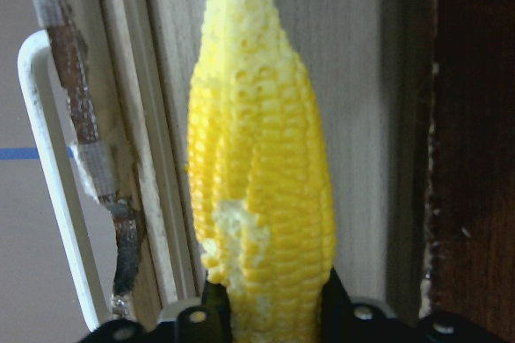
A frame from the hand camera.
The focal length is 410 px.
Which way is the corn at (257, 167) from the fingertips, left or right, and how far?
left: 0.6cm
For the corn at (257, 167), give the up-or-down offset from the gripper's boresight in the wrist image.
a) up: 5.3cm b) down: 5.3cm
a)
